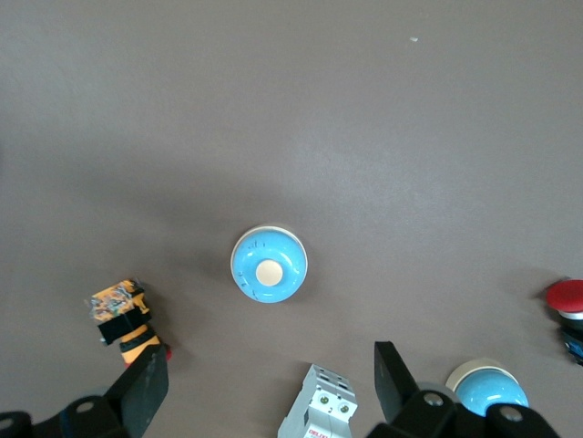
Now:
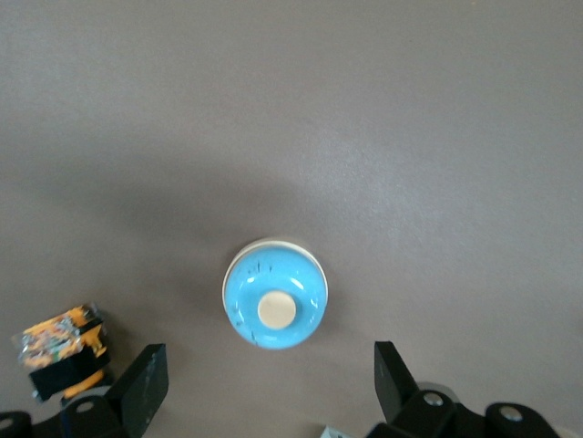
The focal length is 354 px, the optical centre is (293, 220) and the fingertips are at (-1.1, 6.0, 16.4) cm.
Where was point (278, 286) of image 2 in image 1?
[269, 257]
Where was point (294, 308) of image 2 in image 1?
[281, 272]
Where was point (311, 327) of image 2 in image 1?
[294, 287]
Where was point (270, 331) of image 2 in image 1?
[265, 289]
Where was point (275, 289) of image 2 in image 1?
[267, 259]
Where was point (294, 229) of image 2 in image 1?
[281, 217]
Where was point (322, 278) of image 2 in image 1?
[302, 252]
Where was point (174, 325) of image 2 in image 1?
[196, 291]
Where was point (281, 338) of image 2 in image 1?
[273, 295]
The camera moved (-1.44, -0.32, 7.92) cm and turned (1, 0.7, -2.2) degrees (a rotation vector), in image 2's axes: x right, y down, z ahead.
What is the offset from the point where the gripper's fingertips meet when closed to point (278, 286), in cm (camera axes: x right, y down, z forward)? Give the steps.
Same point in image 1: (269, 257)
Lens distortion: small
Without the rotation = (269, 257) rotated by (-1, -0.7, 2.2) degrees = (263, 262)
Disparity in y = 262 − 286 = -24 px
Pixels from centre = 262 − 220 = 42 px
Depth = (focal length × move down − pixels from centre × move ahead) ÷ disparity = (354 × (-0.32) − 42 × 7.92) ÷ (-24) = (-113.28 − 332.64) ÷ (-24) = -445.92 ÷ (-24) = 18.6 cm
Right of the camera = (x − centre x) × depth ÷ focal length = (278 − 293) × 18.6 ÷ 354 = -0.8 cm
Down from the camera = (y − centre y) × depth ÷ focal length = (286 − 220) × 18.6 ÷ 354 = 3.5 cm
From the fingertips = (right, down, depth) − fingertips = (-0.8, 3.5, 18.6) − (-1.1, 6.0, 16.4) = (0.3, -2.5, 2.2) cm
Is that point where the fingertips would close? no
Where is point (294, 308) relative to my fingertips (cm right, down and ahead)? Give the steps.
Same point in image 1: (281, 272)
Lens distortion: small
Without the rotation = (281, 272) rotated by (-1, -0.7, 2.2) degrees = (275, 278)
Disparity in y = 278 − 308 = -30 px
Pixels from centre = 278 − 220 = 58 px
Depth = (focal length × move down − pixels from centre × move ahead) ÷ disparity = (354 × (-0.32) − 58 × 7.92) ÷ (-30) = (-113.28 − 459.36) ÷ (-30) = -572.64 ÷ (-30) = 19.1 cm
Right of the camera = (x − centre x) × depth ÷ focal length = (294 − 293) × 19.1 ÷ 354 = 0.1 cm
Down from the camera = (y − centre y) × depth ÷ focal length = (308 − 220) × 19.1 ÷ 354 = 4.7 cm
From the fingertips = (right, down, depth) − fingertips = (0.1, 4.7, 19.1) − (-1.1, 6.0, 16.4) = (1.2, -1.3, 2.7) cm
Is that point where the fingertips would close? no
